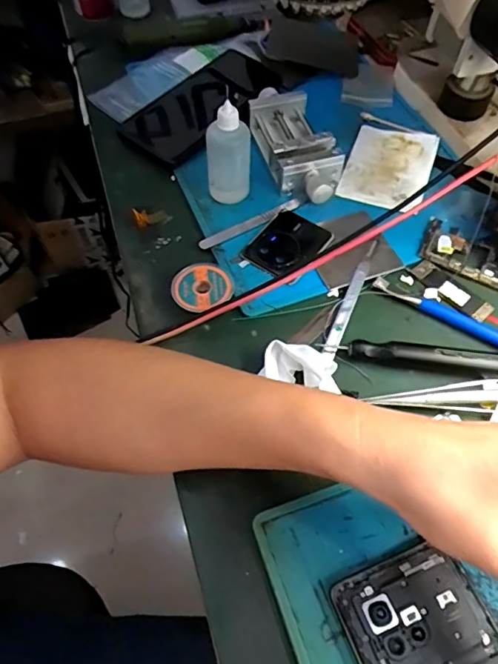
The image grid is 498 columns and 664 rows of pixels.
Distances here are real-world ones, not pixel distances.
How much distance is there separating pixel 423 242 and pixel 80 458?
11.88 inches

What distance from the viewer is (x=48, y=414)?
0.286 metres

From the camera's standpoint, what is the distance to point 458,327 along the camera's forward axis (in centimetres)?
36.4

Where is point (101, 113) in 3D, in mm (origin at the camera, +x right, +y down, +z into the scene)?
(-153, -226, 507)

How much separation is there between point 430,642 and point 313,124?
1.375ft

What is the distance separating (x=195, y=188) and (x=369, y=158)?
0.159 m

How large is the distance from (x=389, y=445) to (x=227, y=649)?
0.466 ft

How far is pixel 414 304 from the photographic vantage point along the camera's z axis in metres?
0.366

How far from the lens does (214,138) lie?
37.8 centimetres

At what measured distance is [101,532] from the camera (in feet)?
3.227

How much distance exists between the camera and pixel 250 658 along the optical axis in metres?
0.256

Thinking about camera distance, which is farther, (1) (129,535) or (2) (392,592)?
(1) (129,535)

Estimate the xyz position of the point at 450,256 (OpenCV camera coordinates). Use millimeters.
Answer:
(160, -60, 389)

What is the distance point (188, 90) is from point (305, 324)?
31.9 cm

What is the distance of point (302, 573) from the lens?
0.272 metres

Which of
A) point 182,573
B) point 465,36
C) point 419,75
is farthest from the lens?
point 182,573

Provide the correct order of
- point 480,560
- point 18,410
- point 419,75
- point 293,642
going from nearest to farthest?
point 480,560 < point 293,642 < point 18,410 < point 419,75

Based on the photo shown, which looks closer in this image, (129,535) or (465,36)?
(465,36)

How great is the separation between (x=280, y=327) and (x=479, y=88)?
29.0 centimetres

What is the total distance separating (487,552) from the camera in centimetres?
20.9

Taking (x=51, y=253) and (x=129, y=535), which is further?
(x=51, y=253)

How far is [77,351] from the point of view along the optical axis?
0.960 ft

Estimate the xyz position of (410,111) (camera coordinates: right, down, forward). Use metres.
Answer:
(0.159, -0.218, 0.485)
